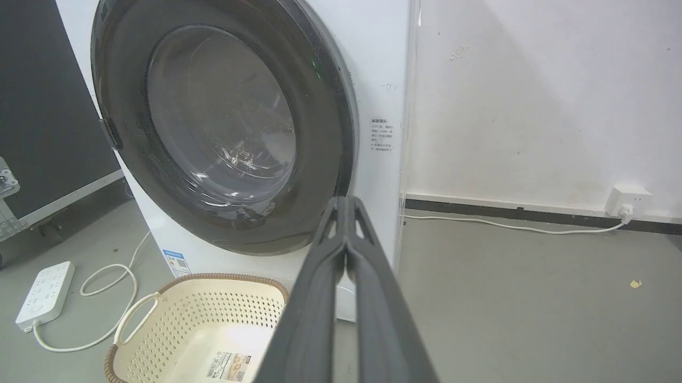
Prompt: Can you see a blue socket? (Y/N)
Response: N

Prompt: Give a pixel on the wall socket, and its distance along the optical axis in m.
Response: (628, 199), 0.757 metres

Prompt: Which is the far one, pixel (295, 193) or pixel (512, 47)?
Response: pixel (512, 47)

